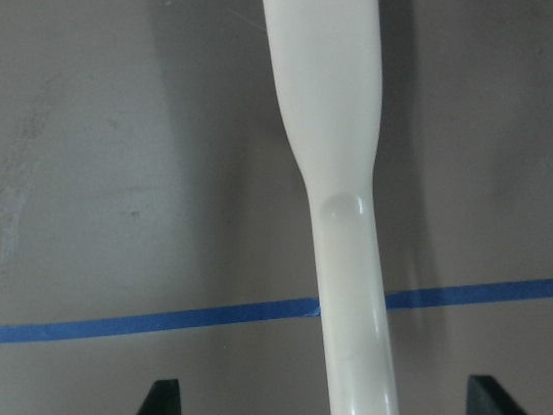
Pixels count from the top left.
If I'm looking through this camera, how far away is the spot at (367, 196)?
A) 18 centimeters
B) 8 centimeters
Answer: A
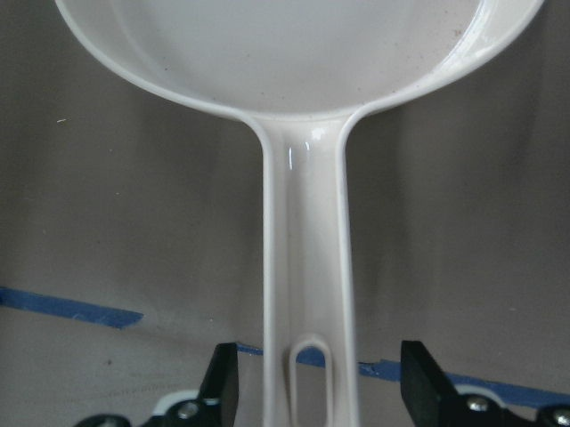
If I'm looking through this camera, how far away is the spot at (16, 351)?
A) 22 centimeters
B) 35 centimeters
Answer: A
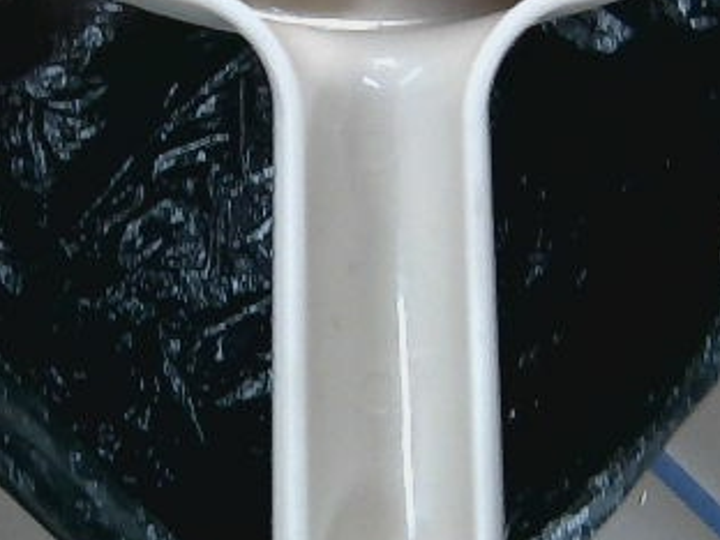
If I'm looking through this camera, how far away is the spot at (621, 243)?
A) 17 centimeters
B) 61 centimeters
C) 32 centimeters
D) 9 centimeters
Answer: C
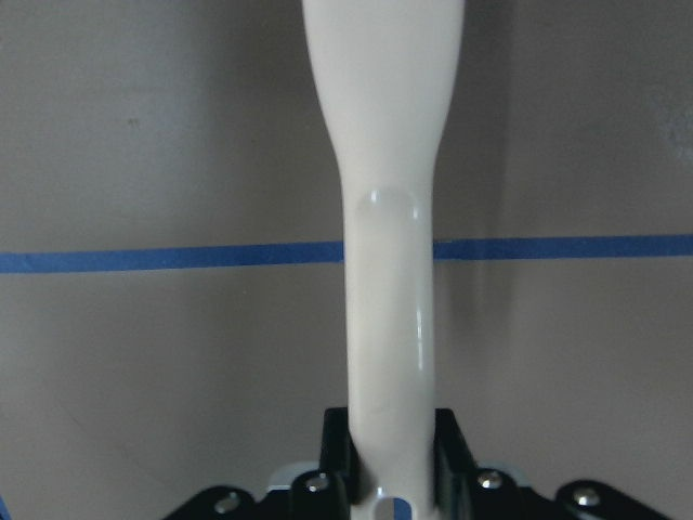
If I'm looking through this camera, how far away is the spot at (121, 144)?
A) 20 centimeters
B) 65 centimeters
C) 36 centimeters
D) 117 centimeters
Answer: A
